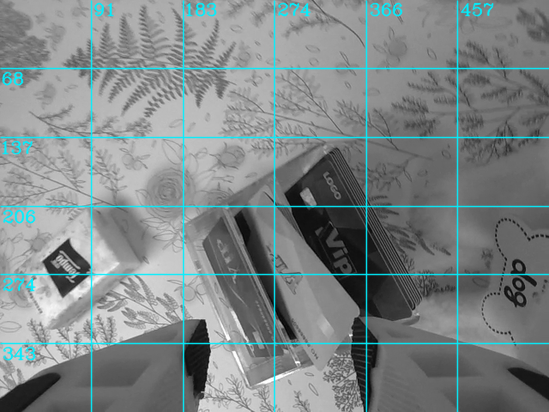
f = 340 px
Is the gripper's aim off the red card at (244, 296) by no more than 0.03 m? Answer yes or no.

No

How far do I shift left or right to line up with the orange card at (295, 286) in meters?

Right by 0.009 m

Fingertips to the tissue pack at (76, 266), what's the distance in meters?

Approximately 0.200 m

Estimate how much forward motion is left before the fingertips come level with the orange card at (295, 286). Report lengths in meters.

Approximately 0.072 m

